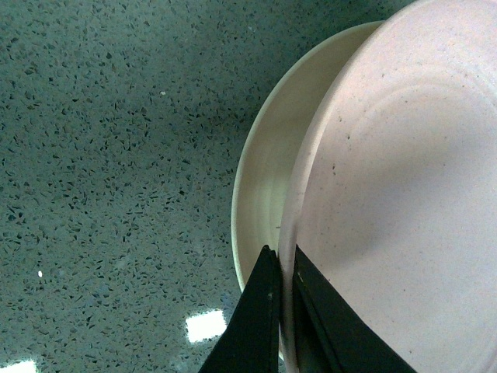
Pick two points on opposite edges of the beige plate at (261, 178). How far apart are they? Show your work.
True span ≈ 12.3 cm
Opposite edges: (233, 255), (336, 34)
Apparent span = sqrt((336 - 233)^2 + (255 - 34)^2) = 244 px
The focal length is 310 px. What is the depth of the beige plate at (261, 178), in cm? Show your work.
Depth = focal length * true span / apparent span = 310 * 12.3 / 244 = 15.6 cm
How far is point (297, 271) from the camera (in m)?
0.084
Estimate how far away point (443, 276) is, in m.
0.155
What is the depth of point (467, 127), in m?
0.160
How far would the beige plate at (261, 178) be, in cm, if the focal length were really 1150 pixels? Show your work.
Depth = focal length * true span / apparent span = 1150 * 12.3 / 244 = 58.0 cm
